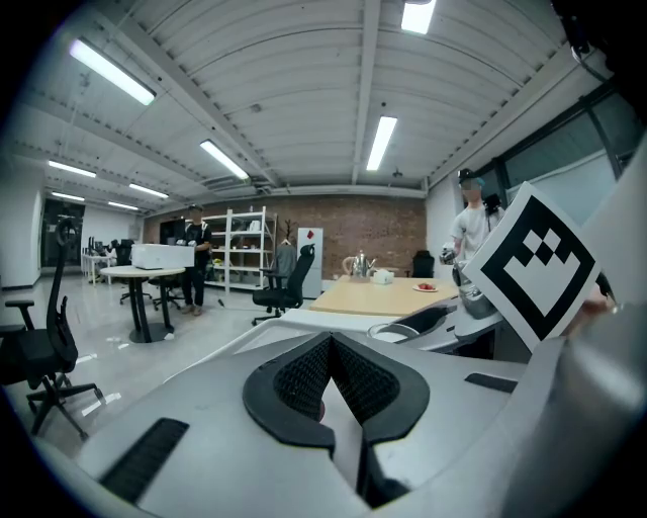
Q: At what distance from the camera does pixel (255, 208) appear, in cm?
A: Around 376.6 cm
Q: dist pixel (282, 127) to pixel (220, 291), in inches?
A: Around 139.5 in
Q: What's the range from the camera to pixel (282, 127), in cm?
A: Around 185.5 cm
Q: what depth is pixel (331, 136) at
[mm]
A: Around 2061 mm
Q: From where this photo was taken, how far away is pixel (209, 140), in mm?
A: Around 1518 mm
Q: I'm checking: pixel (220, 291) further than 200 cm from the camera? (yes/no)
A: Yes
